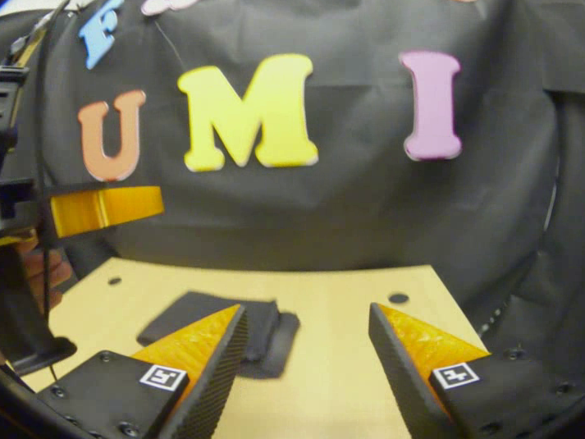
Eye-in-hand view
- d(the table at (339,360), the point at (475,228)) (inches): 21.1
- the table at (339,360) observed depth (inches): 17.4
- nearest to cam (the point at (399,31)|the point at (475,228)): point at (399,31)
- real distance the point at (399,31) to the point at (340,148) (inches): 16.1
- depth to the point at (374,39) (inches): 19.6
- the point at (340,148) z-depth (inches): 24.2
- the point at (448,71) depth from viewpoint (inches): 18.8
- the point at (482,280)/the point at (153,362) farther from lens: point at (482,280)
